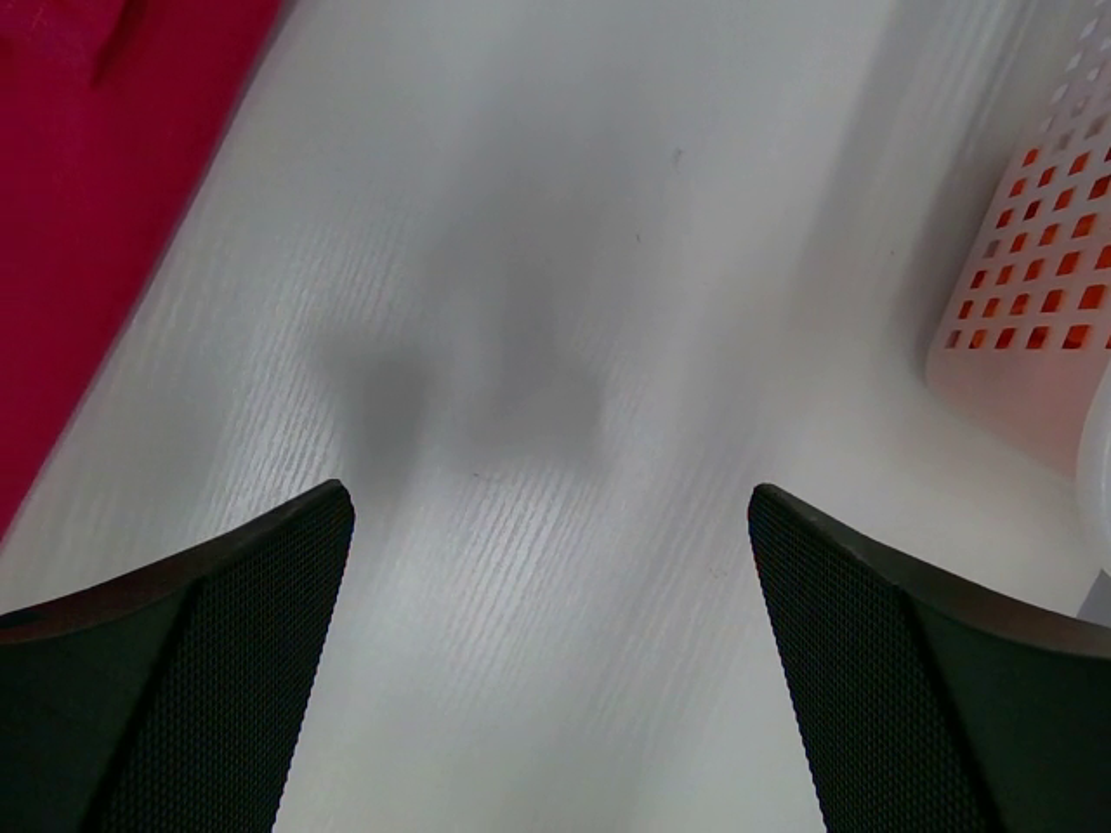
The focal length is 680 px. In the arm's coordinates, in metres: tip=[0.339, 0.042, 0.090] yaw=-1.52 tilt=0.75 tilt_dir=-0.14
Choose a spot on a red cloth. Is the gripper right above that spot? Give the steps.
Red cloth: pixel (117, 87)
Going straight down, the gripper lands at: (509, 439)
Offset right in the picture ≈ -0.102 m
Offset up in the picture ≈ 0.096 m
Picture right, in the arm's axes = (cos(yaw), sin(yaw)) = (cos(-1.52), sin(-1.52)) = (0.051, -0.999)
Picture up, in the arm's axes = (-sin(yaw), cos(yaw)) = (0.999, 0.051)
Move = offset right * picture right + offset up * picture up = -0.102 * (0.051, -0.999) + 0.096 * (0.999, 0.051) = (0.091, 0.107) m
Target = tip + move = (0.339, 0.042) + (0.091, 0.107) = (0.430, 0.149) m
Distance to move = sqrt(0.091^2 + 0.107^2) = 0.140 m
Lined up (within 0.02 m)? 0.140 >= 0.02, so no
